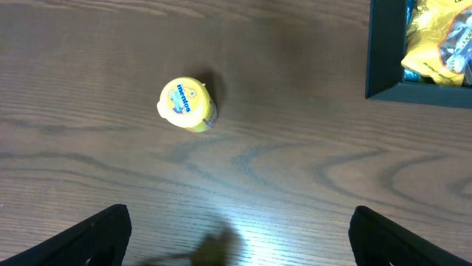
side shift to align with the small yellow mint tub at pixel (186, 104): Left 0.056 m
